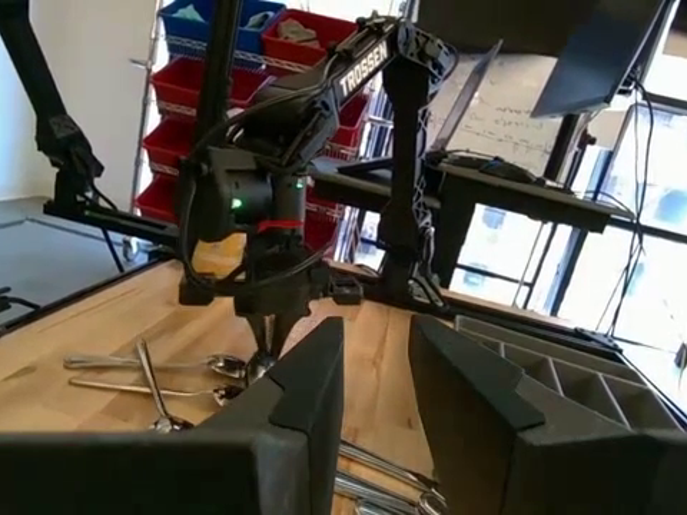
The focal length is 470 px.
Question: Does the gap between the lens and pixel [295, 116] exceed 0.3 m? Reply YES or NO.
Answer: YES

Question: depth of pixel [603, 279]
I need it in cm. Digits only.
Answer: 346.0

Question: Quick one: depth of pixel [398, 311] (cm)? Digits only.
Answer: 74.6

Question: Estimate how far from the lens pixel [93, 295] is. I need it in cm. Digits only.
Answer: 55.3

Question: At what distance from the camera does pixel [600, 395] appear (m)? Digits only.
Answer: 0.522

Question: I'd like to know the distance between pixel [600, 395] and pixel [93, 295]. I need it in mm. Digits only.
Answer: 599

